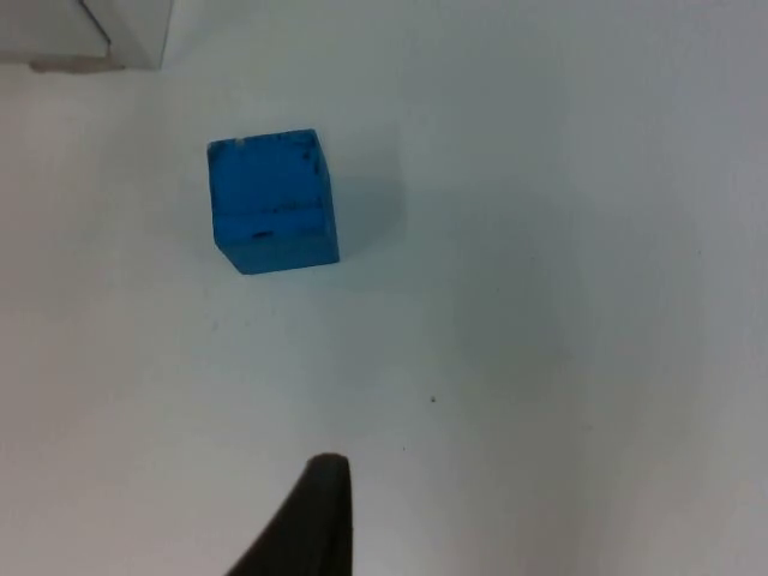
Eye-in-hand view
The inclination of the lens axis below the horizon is 74°.
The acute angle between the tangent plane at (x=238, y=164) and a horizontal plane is 1°.
